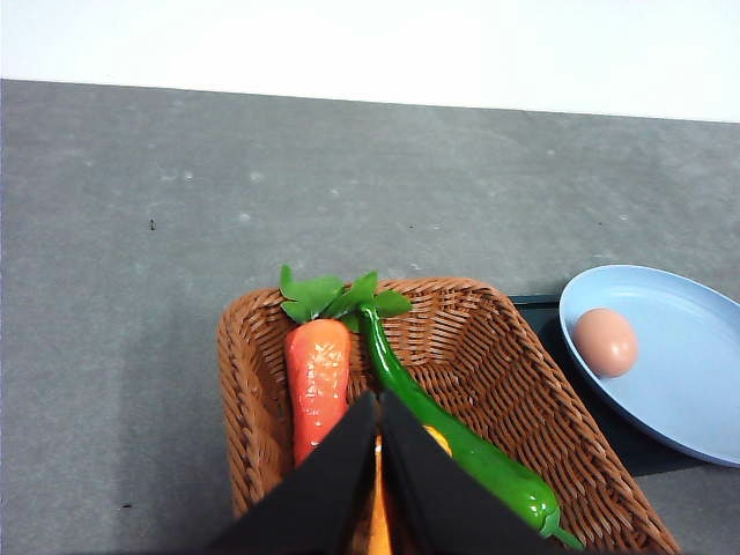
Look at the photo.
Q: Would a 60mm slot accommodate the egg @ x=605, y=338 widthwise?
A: Yes
